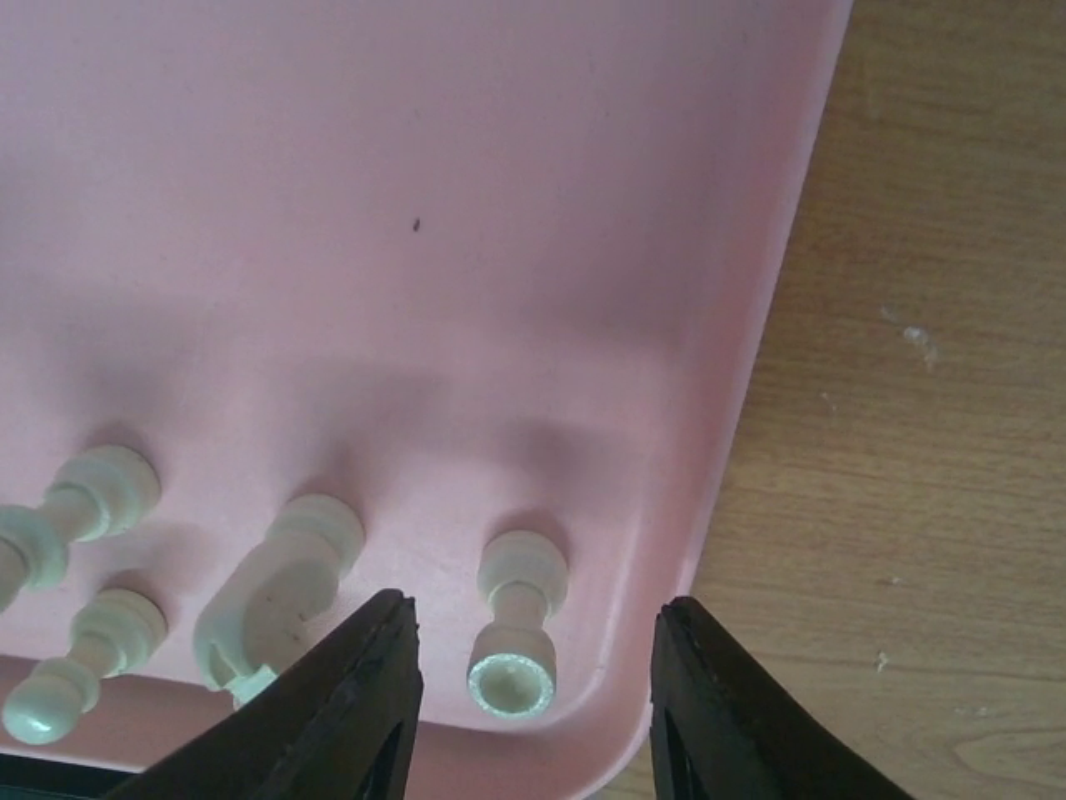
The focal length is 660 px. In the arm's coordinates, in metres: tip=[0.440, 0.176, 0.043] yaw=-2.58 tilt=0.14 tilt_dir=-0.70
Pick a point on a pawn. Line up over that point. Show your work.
Pawn: at (523, 575)
Spot straight below the gripper: (541, 625)
Offset right in the picture: about -0.004 m
Offset up in the picture: about -0.004 m
Picture right, in the arm's axes = (cos(yaw), sin(yaw)) = (cos(-2.58), sin(-2.58)) = (-0.846, -0.533)
Picture up, in the arm's axes = (-sin(yaw), cos(yaw)) = (0.533, -0.846)
Move = offset right * picture right + offset up * picture up = -0.004 * (-0.846, -0.533) + (-0.004) * (0.533, -0.846) = (0.001, 0.006) m
Target = tip + move = (0.440, 0.176) + (0.001, 0.006) = (0.441, 0.182) m
Length of the move = sqrt(0.001^2 + 0.006^2) = 0.006 m
Lined up to begin with (within 0.02 m)? 0.006 < 0.02, so yes
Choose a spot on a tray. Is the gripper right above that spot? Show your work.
Tray: at (427, 262)
Spot straight below the gripper: (541, 625)
Offset right in the picture: about -0.020 m
Offset up in the picture: about 0.049 m
Picture right, in the arm's axes = (cos(yaw), sin(yaw)) = (cos(-2.58), sin(-2.58)) = (-0.846, -0.533)
Picture up, in the arm's axes = (-sin(yaw), cos(yaw)) = (0.533, -0.846)
Move = offset right * picture right + offset up * picture up = -0.020 * (-0.846, -0.533) + 0.049 * (0.533, -0.846) = (0.043, -0.031) m
Target = tip + move = (0.440, 0.176) + (0.043, -0.031) = (0.483, 0.145) m
Length of the move = sqrt(0.043^2 + (-0.031)^2) = 0.053 m
Lined up (within 0.02 m)? 0.053 >= 0.02, so no
